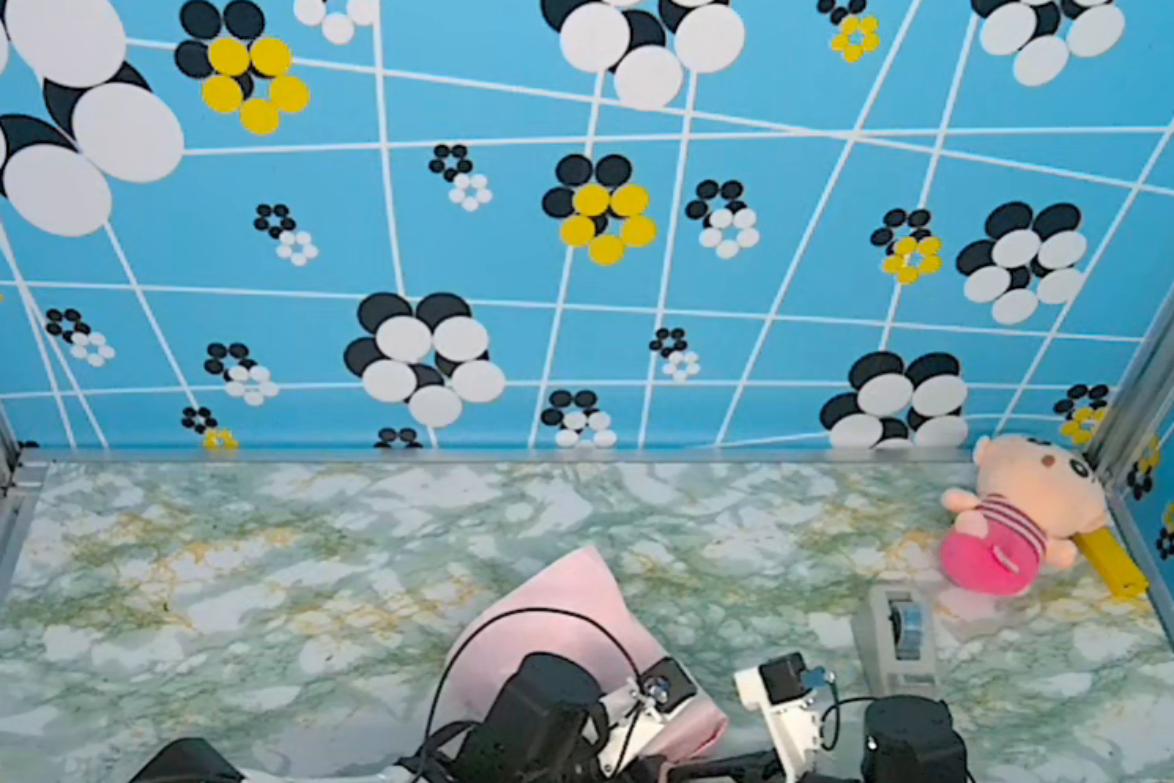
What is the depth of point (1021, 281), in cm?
110.2
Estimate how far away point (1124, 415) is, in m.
1.192
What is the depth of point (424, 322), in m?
1.152
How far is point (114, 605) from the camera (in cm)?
111.1
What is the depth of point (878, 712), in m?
0.795
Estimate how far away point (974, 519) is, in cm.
107.8
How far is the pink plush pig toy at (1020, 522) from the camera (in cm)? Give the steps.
Edges: (975, 476), (1065, 567)
Physical size ≈ 11.6 cm
Size in pixels = √((1065 - 975)² + (567 - 476)²) = 128 px
Focal length ≈ 1160 px
Depth = focal length · physical size / size in pixels = 1160 · 11.6 / 128 = 105.1 cm
